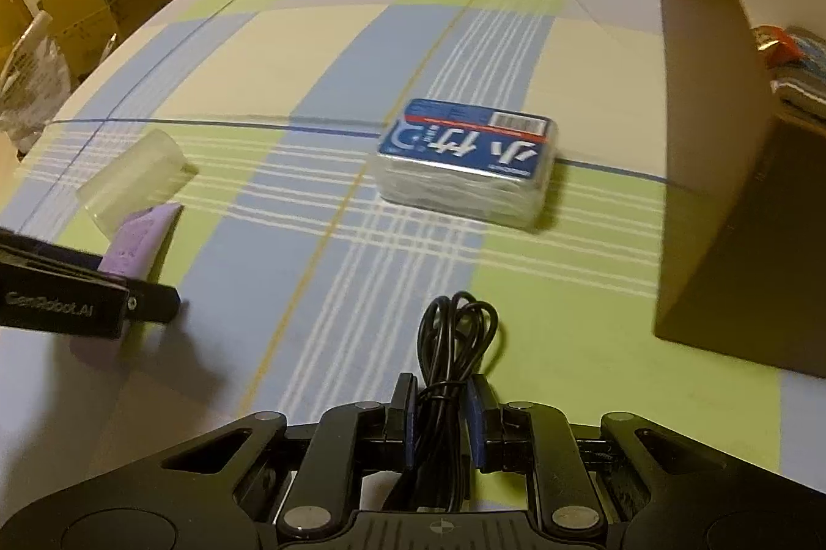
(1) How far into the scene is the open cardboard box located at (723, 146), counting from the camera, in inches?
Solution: It's about 4.7in away.
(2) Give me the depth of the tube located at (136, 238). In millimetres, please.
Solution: The tube located at (136, 238) sits about 213mm away.
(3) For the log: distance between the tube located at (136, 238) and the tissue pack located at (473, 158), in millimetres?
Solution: It's about 187mm.
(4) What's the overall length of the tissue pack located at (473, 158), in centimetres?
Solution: Around 8.1cm, longest side.
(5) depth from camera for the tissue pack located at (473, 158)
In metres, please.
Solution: It's roughly 0.199m from the lens.
